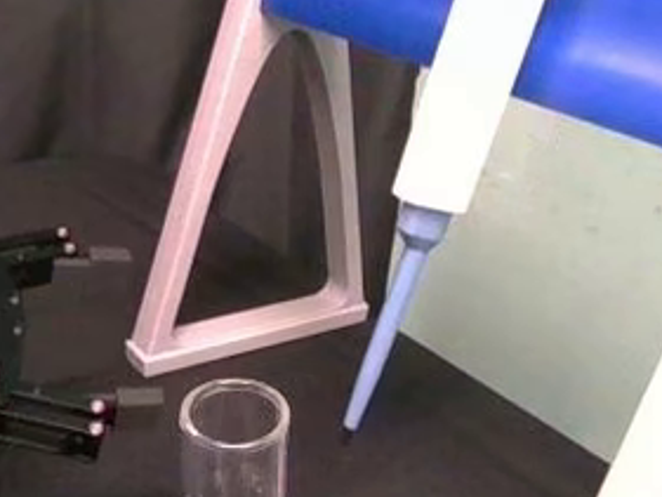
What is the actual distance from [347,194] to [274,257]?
138mm

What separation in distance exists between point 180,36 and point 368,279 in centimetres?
31.4

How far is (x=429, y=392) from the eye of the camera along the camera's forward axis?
55.8 cm

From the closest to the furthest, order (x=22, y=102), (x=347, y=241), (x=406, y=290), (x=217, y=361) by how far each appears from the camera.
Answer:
(x=406, y=290) < (x=217, y=361) < (x=347, y=241) < (x=22, y=102)

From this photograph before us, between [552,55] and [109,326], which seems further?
[109,326]

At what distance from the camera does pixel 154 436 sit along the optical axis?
47.8 centimetres

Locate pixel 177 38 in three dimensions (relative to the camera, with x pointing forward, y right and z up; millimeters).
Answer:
(833, -139, 190)

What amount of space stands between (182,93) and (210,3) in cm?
8.5

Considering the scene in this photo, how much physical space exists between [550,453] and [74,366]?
267 millimetres

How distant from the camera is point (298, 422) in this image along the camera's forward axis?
51.3 centimetres

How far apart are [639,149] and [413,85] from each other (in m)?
0.206

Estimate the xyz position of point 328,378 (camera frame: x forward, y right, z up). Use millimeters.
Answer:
(557, -3, -77)

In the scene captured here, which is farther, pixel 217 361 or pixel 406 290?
pixel 217 361

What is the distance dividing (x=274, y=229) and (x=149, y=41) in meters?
0.236

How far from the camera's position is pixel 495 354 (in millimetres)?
964

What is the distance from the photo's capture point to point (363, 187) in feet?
3.064

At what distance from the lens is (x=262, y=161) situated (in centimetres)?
91.9

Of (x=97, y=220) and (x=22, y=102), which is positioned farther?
(x=22, y=102)

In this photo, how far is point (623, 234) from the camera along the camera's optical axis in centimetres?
82.9

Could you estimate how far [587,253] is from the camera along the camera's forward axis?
2.815 ft

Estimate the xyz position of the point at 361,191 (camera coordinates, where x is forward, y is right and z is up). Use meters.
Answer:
(0.936, 0.027, 0.055)

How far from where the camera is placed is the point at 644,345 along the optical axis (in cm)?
83.7

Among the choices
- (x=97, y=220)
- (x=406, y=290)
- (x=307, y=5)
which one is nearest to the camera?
(x=406, y=290)
